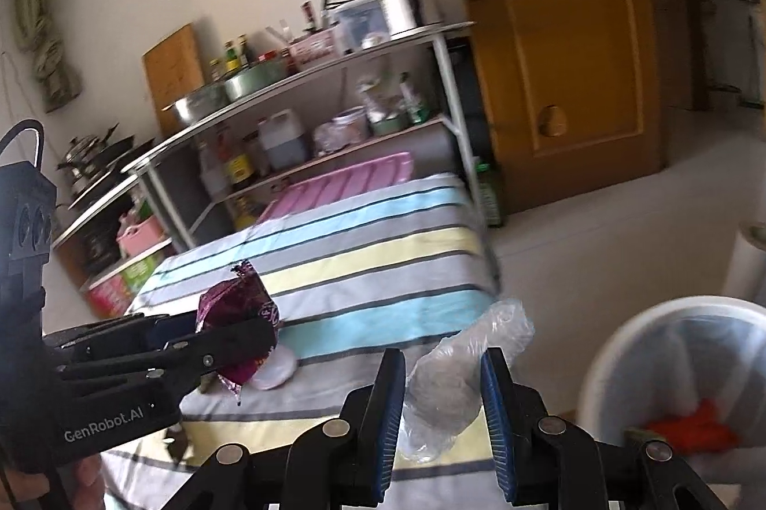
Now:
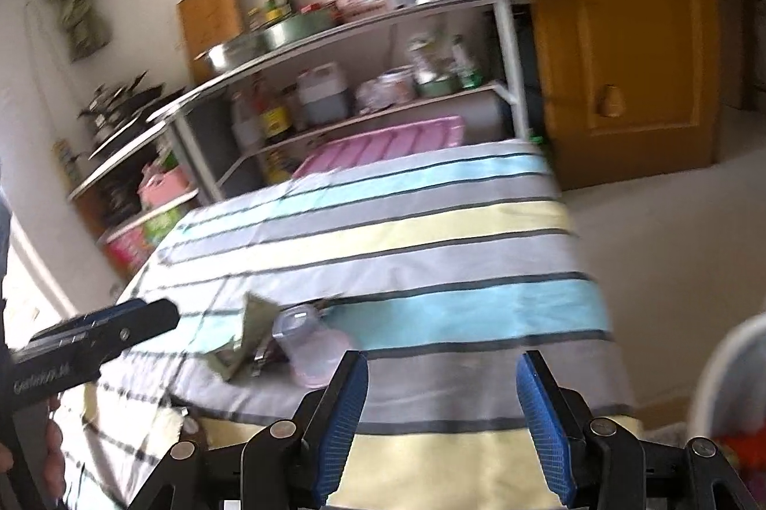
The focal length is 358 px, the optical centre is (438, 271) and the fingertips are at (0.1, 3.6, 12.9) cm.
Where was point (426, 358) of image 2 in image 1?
[345, 360]
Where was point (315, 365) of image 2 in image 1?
[268, 373]
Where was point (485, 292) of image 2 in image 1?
[393, 307]
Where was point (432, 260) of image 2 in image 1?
[357, 286]
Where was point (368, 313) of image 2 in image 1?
[305, 331]
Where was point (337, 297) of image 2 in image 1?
[284, 321]
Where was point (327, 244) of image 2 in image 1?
[278, 280]
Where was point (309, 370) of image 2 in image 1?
[263, 378]
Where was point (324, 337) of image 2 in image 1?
[274, 352]
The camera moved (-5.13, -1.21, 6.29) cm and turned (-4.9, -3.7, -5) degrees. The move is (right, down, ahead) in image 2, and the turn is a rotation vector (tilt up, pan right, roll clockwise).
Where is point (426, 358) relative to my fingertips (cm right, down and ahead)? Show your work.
In image 1: (345, 360)
Lens distortion: too large to triangulate
Depth by eye: about 21.0 cm
Right of the camera = (x - centre x) * depth / focal length = (426 - 438) * 21.0 / 358 = -0.7 cm
Down from the camera = (y - centre y) * depth / focal length = (358 - 271) * 21.0 / 358 = 5.1 cm
Offset = (right, down, depth) - fingertips = (-0.7, 5.1, 21.0) - (0.1, 3.6, 12.9) = (-0.8, 1.5, 8.1) cm
Between the fingers? no
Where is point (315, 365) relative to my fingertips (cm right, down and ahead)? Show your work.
In image 1: (268, 373)
Lens distortion: too large to triangulate
Depth by eye: about 20.4 cm
Right of the camera: about -7.5 cm
Down from the camera: about 5.7 cm
Offset = (right, down, depth) - fingertips = (-7.5, 5.7, 20.4) - (0.1, 3.6, 12.9) = (-7.6, 2.1, 7.5) cm
Between the fingers? no
